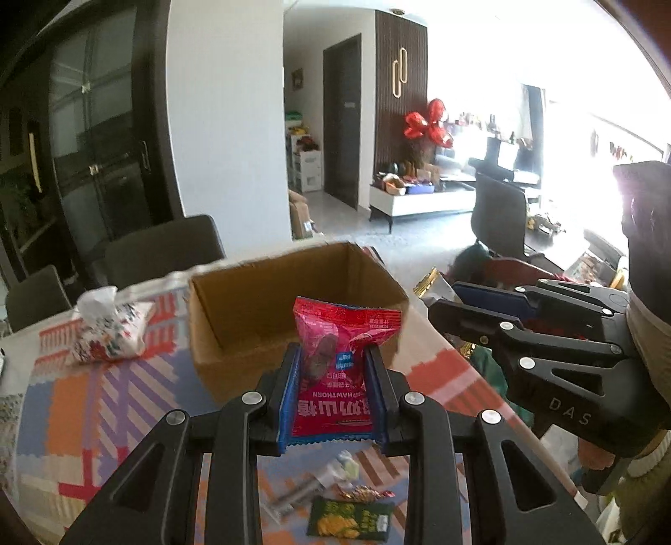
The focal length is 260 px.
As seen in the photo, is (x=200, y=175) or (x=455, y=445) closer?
(x=455, y=445)

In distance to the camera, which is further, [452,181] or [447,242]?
[452,181]

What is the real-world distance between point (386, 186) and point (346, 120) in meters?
1.20

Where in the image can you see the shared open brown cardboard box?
[294, 302]

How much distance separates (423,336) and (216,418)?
15.95 inches

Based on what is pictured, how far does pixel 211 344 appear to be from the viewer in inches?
12.05

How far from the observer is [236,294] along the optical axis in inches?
13.43

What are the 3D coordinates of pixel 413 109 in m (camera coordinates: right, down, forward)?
(0.830, -1.791, 2.094)

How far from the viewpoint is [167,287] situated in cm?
53.2

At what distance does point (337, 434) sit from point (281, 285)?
28.4cm

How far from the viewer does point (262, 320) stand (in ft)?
1.27

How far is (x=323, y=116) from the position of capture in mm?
2913

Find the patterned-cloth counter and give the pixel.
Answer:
(105,403)

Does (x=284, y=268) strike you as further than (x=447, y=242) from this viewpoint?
No

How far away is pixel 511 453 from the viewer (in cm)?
4.8

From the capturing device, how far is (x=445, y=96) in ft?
6.94

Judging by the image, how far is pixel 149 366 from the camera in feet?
1.15

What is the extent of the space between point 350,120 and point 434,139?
40.68 inches

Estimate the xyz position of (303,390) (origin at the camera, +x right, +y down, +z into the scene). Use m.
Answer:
(-0.012, 0.046, 0.104)
